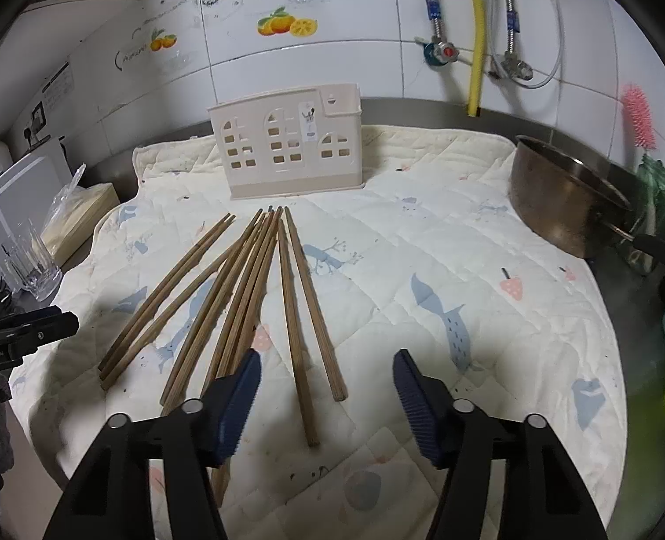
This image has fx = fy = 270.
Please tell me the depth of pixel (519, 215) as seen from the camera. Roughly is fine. 28 cm.
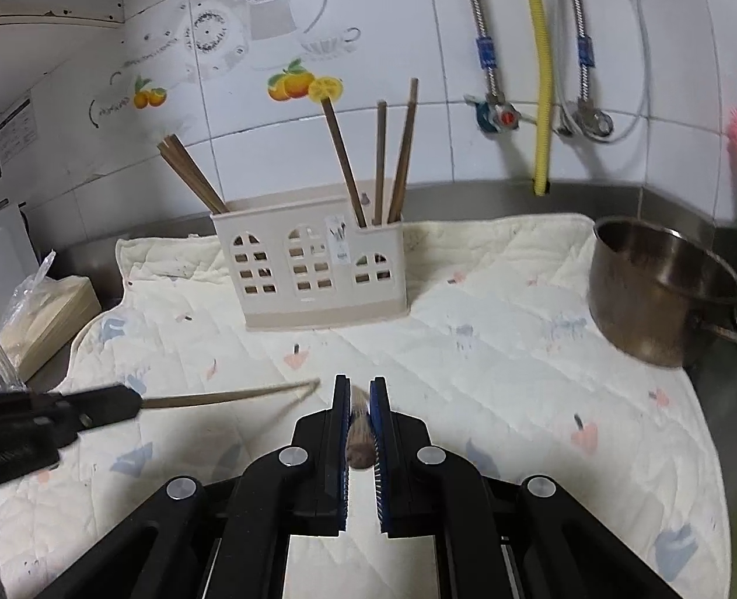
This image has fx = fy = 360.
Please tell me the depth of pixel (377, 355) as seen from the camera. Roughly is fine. 34 cm.
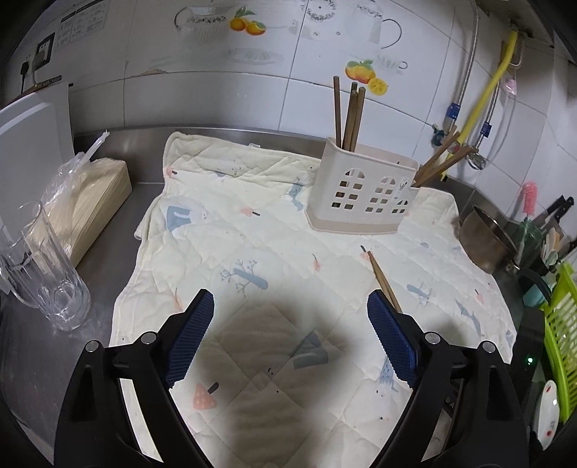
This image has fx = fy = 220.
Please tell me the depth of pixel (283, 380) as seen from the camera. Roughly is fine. 18 cm.
